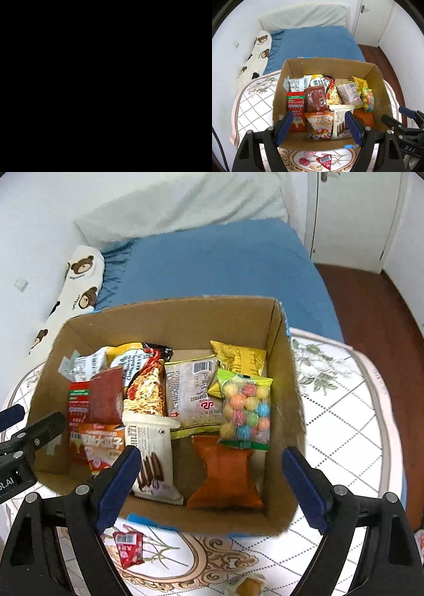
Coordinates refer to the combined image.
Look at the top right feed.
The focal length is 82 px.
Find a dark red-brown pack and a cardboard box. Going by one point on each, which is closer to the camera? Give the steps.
Dark red-brown pack: pixel (316, 98), depth ≈ 24.3 cm
Cardboard box: pixel (331, 64), depth ≈ 26.8 cm
Depths: 24.3 < 26.8
Closer to the camera: dark red-brown pack
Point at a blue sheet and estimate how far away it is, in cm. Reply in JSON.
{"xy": [318, 42], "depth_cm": 91.5}
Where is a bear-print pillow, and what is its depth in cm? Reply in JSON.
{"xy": [257, 59], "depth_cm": 76.4}
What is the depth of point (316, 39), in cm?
93.4
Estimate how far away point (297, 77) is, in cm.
32.2
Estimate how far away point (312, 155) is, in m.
0.22
